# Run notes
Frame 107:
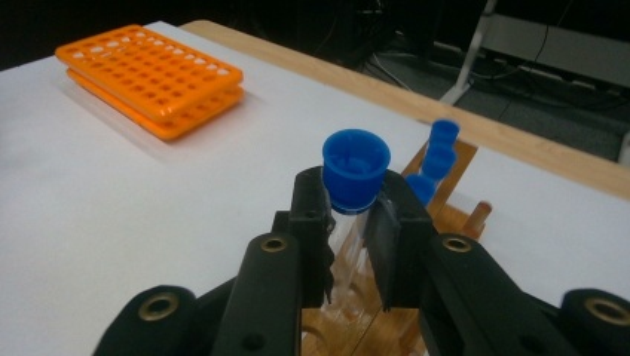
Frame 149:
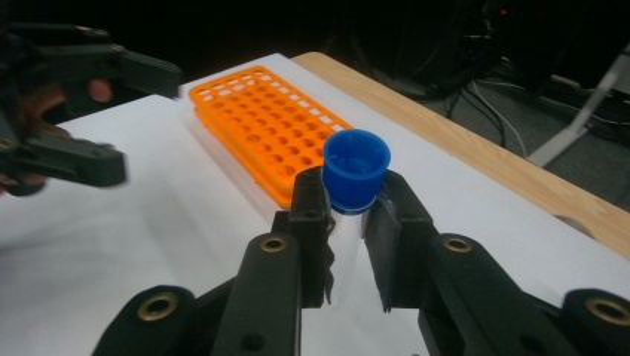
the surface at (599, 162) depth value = 1.325 meters
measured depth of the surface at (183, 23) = 1.027 meters
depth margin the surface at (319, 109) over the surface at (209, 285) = 0.115 meters
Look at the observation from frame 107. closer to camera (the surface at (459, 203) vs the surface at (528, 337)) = the surface at (528, 337)
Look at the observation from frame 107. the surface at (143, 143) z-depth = 0.369 meters
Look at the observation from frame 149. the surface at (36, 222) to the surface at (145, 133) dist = 0.169 meters
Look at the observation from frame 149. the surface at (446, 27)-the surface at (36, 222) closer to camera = the surface at (36, 222)
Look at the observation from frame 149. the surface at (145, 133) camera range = 0.454 meters
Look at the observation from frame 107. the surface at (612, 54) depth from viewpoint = 1.246 meters
